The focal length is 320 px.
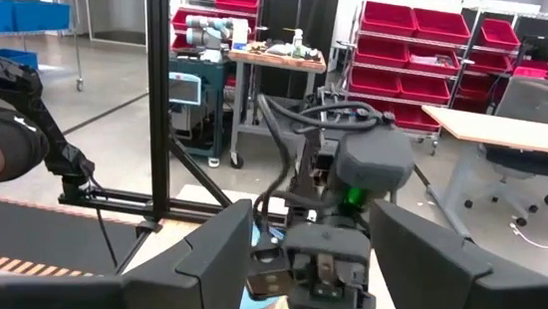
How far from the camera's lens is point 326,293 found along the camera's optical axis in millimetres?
227

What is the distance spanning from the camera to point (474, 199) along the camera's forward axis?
2862mm

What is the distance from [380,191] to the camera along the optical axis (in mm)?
263

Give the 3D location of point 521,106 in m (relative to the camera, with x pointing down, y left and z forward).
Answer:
(-0.443, -2.274, 2.878)

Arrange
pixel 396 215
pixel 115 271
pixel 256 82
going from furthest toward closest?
pixel 256 82
pixel 115 271
pixel 396 215

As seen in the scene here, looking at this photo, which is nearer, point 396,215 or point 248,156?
point 396,215

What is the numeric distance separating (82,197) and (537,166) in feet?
10.064

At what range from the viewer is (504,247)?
7.516ft

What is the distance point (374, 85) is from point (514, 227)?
1.926 metres

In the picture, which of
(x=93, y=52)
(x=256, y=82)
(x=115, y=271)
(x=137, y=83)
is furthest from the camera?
(x=93, y=52)

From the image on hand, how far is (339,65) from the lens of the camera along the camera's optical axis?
3.922m

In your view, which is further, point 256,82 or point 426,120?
point 426,120

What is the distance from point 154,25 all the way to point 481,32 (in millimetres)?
4456

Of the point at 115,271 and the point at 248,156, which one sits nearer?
the point at 115,271

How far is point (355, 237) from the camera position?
21.9cm

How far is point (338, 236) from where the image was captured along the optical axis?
21.9 centimetres

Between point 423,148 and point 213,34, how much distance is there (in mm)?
2865

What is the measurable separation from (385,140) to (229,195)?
2.559ft

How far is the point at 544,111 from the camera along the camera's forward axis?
111.07 inches

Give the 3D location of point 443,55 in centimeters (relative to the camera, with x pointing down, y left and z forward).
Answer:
(-111.5, -191.3, 356.0)

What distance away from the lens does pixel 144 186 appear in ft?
7.959

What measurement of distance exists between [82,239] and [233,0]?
3478mm

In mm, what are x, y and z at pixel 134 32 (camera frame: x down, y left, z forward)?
(-1982, 2272, 5241)
